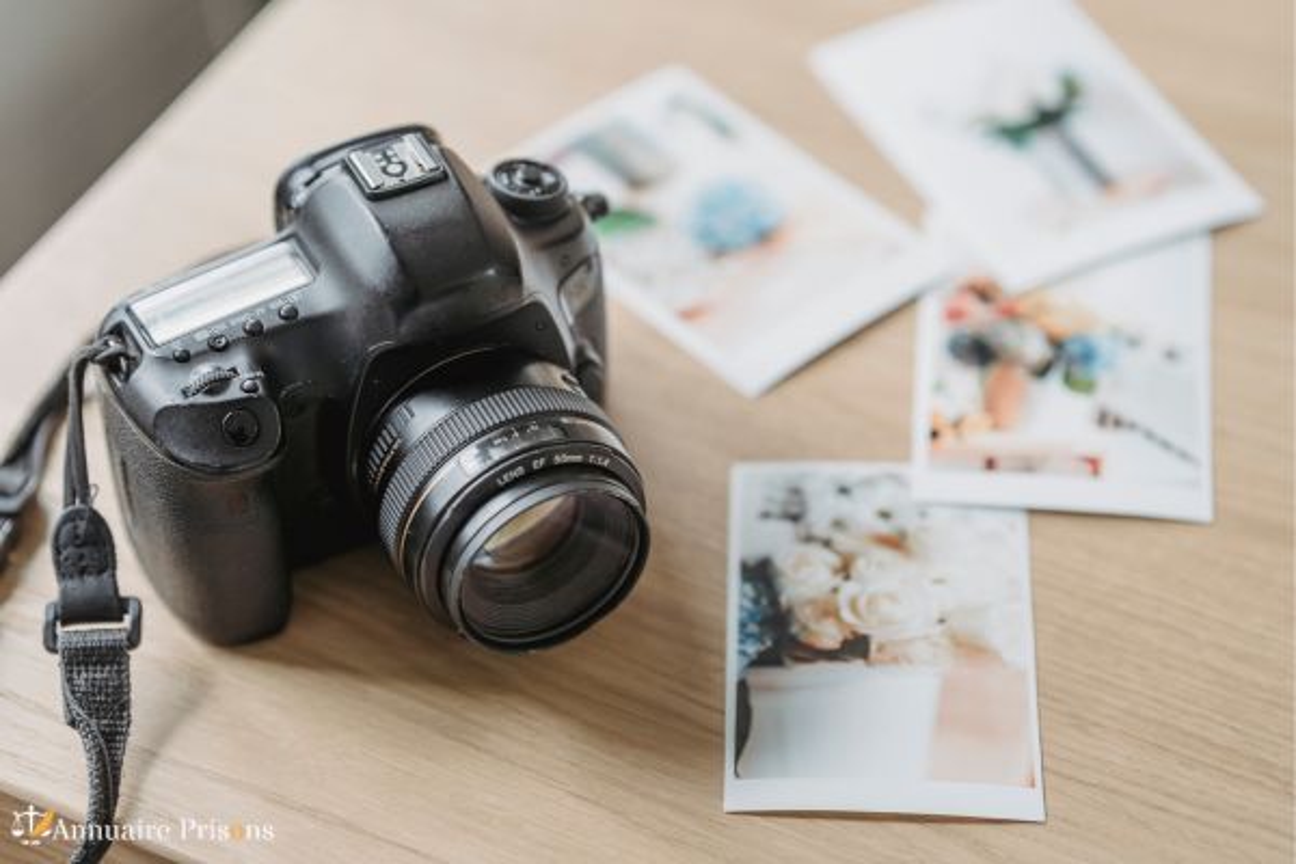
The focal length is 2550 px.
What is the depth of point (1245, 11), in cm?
90.6
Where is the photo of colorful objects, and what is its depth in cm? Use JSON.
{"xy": [1072, 389], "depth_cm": 79.0}
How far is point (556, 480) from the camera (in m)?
0.663
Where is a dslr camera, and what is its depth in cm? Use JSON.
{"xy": [385, 402], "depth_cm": 68.4}
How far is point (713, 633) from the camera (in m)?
0.730
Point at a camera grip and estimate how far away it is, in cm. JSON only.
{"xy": [201, 536], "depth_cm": 68.0}
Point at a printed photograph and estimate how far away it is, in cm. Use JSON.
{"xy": [733, 227], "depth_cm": 83.0}
